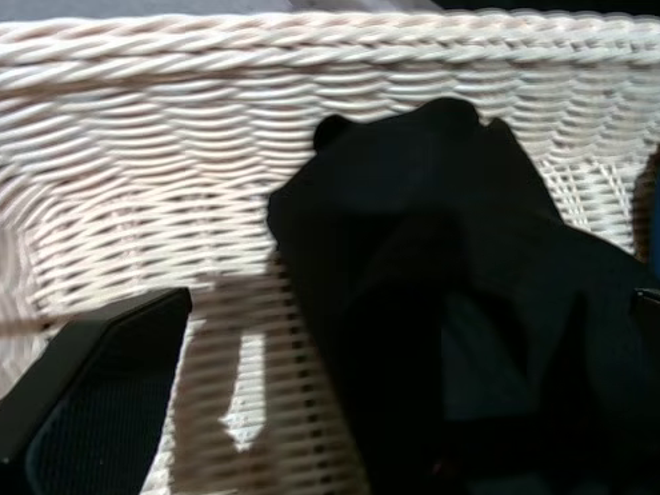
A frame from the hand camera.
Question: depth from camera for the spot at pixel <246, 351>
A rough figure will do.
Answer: Depth: 18 centimeters.

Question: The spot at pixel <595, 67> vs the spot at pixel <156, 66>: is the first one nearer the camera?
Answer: No

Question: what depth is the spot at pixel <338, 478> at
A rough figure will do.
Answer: Its depth is about 18 centimeters.

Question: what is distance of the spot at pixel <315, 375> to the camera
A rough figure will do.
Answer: 19 centimeters.

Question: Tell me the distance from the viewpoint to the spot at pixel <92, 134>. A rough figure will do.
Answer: Estimated at 16 centimeters.

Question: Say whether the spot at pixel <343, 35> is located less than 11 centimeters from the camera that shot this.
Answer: No

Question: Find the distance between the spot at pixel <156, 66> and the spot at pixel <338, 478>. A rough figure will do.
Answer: Close to 14 centimeters.

